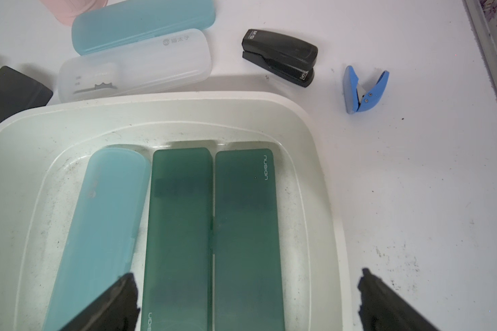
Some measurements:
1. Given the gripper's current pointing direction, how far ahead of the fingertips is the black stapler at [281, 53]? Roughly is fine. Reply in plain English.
Projected onto the approach axis, the distance from the fingertips to the black stapler at [281, 53] comes to 25 centimetres.
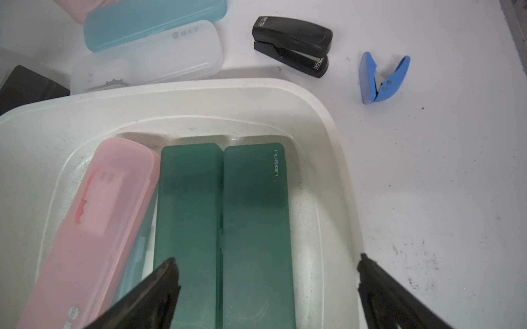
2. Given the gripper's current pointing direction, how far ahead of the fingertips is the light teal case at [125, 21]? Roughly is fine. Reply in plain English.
Projected onto the approach axis, the distance from the fingertips to the light teal case at [125, 21] comes to 28 centimetres.
